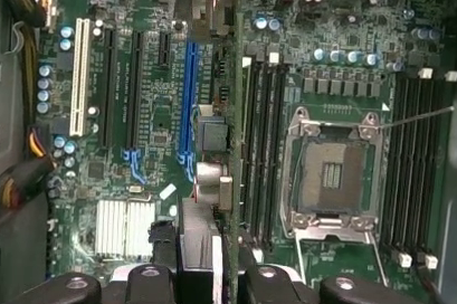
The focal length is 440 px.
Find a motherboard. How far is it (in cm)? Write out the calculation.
Location: (273, 122)
Edge pixels: (39, 114), (445, 131)
Size in the image = sqrt((445 - 39)**2 + (131 - 114)**2) = 406 px
True size ~ 31.6 cm
Distance = focal length * true size / size in the image = 440 * 31.6 / 406 = 34.2 cm
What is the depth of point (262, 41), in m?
0.34
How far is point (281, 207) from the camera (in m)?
0.34
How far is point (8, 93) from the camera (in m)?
0.30
